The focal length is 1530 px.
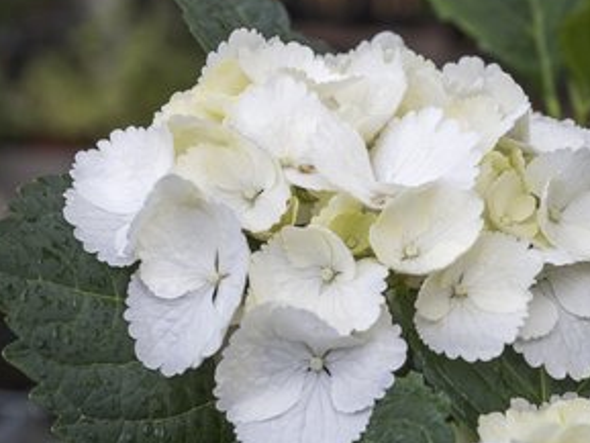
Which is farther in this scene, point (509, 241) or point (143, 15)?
point (143, 15)

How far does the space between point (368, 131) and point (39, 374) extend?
0.30 feet

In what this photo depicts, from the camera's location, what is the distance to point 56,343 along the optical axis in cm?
34

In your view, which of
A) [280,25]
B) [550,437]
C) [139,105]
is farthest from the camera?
[139,105]

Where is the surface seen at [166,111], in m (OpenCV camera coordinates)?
(-0.03, -0.03, 0.35)

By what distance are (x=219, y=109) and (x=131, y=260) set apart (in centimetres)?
4

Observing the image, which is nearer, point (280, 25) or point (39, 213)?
point (39, 213)

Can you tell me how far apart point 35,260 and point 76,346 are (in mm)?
22

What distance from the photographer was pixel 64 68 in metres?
3.00

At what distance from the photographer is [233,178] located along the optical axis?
1.09 feet

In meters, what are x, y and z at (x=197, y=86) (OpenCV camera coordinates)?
(-0.02, -0.03, 0.36)

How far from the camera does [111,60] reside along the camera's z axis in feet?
10.0

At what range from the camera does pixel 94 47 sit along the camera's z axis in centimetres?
311

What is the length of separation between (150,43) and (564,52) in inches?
96.8

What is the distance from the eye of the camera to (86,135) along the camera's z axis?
8.99 ft

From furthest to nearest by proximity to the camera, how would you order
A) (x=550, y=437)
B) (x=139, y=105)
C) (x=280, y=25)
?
(x=139, y=105) > (x=280, y=25) > (x=550, y=437)

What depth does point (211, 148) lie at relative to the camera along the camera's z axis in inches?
13.2

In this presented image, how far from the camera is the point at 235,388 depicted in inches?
12.9

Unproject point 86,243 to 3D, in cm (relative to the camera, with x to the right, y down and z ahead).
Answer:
(-5, 0, 34)

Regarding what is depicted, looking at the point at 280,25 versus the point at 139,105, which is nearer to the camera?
the point at 280,25

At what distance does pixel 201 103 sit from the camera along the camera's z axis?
351mm

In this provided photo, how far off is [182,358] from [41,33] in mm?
3131

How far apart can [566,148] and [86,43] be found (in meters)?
2.84
